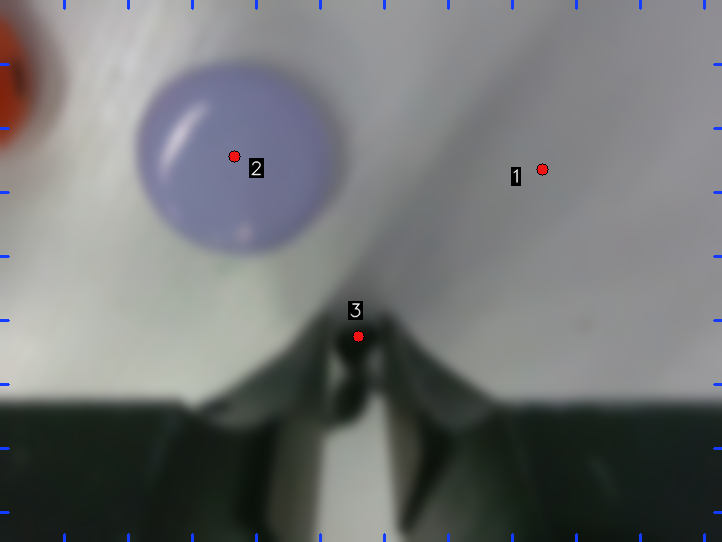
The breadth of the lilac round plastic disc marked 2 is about 48 mm.
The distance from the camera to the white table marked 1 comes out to 133 mm.
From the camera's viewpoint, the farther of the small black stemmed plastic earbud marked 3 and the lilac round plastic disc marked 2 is the small black stemmed plastic earbud.
